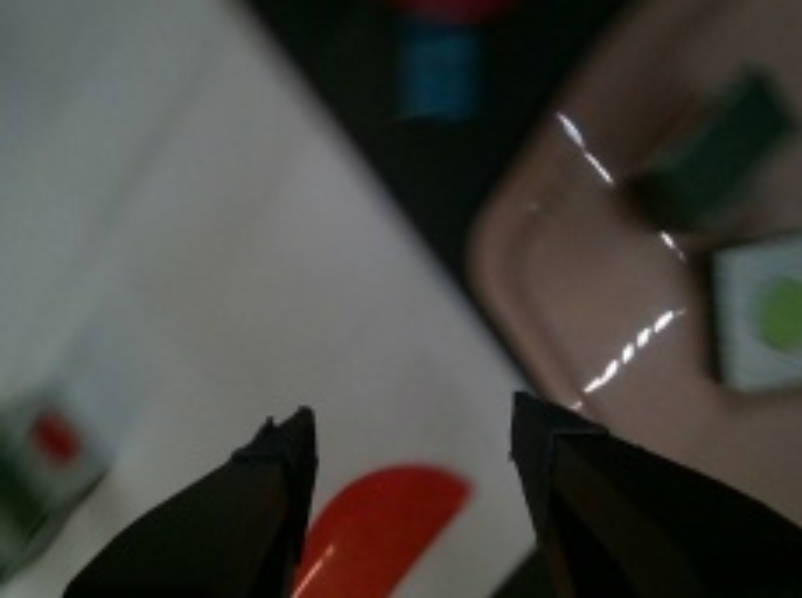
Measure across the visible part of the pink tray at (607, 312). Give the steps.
True span ≈ 12.2 cm
Opposite edges: (478, 229), (800, 229)
Span in the image = 800 - 478 = 322 px
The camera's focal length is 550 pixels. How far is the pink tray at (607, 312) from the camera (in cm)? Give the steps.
Depth = focal length × true span / span in the image = 550 × 12.2 / 322 = 20.8 cm
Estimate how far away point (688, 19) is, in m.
0.201
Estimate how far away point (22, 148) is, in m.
0.239
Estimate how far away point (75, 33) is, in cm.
23.1
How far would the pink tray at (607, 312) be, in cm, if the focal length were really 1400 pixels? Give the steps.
Depth = focal length × true span / span in the image = 1400 × 12.2 / 322 = 53.0 cm
